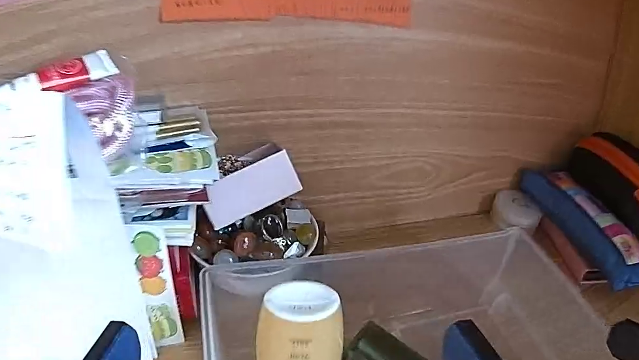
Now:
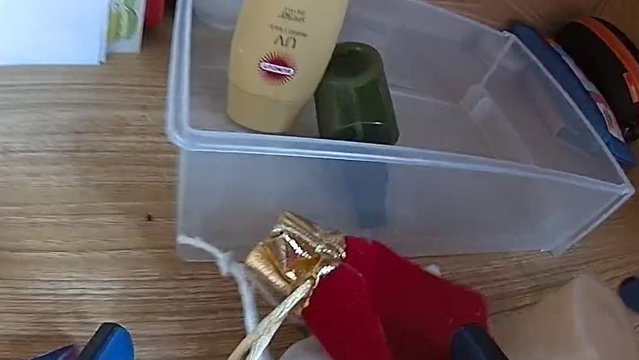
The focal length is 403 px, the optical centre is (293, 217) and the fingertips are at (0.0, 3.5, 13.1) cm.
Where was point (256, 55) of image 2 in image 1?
out of view
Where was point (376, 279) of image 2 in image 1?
out of view
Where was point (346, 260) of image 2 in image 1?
out of view
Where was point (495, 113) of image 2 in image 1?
[512, 306]
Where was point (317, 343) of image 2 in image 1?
out of view
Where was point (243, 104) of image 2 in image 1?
out of view
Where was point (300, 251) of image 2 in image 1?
out of view
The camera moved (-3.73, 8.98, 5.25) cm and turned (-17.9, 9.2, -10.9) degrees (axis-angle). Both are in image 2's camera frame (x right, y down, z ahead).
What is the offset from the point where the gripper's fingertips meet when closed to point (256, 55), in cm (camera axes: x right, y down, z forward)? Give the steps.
In image 1: out of view, so can't triangulate
Depth by eye ≈ 17.5 cm
Right of the camera ≈ -1.7 cm
Down from the camera ≈ -7.5 cm
From the fingertips = (right, down, depth) − fingertips = (-1.7, -7.5, 17.5) − (0.0, 3.5, 13.1) = (-1.7, -11.0, 4.4) cm
Between the fingers? no
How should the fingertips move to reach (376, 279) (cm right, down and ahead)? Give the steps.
In image 1: out of view, so can't triangulate
Depth by eye ≈ 12.1 cm
Right of the camera = (x − centre x) × depth / focal length = (376 − 293) × 12.1 / 403 = 2.5 cm
Down from the camera = (y − centre y) × depth / focal length = (279 − 217) × 12.1 / 403 = 1.9 cm
From the fingertips = (right, down, depth) − fingertips = (2.5, 1.9, 12.1) − (0.0, 3.5, 13.1) = (2.5, -1.6, -1.0) cm
Between the fingers? maybe
